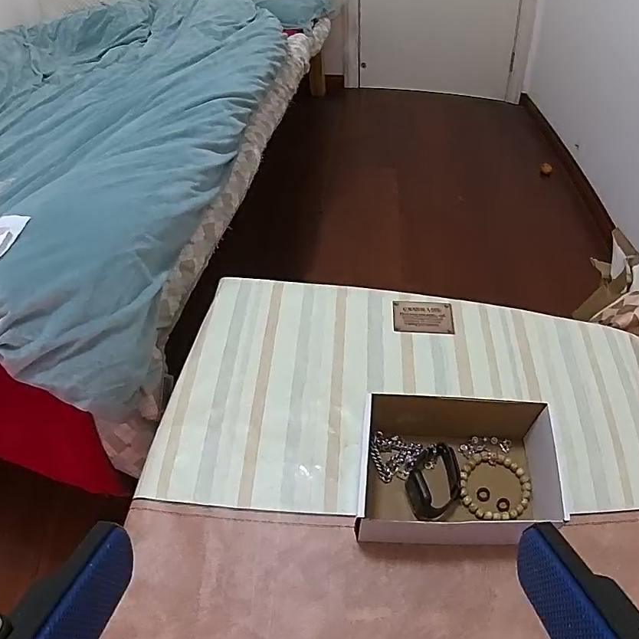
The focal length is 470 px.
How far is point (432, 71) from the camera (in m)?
1.97
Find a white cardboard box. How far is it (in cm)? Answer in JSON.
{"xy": [427, 419], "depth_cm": 45.0}
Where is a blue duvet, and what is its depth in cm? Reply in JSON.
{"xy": [99, 122], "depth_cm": 69.2}
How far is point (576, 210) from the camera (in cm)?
146.2
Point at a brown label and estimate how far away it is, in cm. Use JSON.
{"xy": [435, 319], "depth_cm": 56.5}
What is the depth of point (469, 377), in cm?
51.7
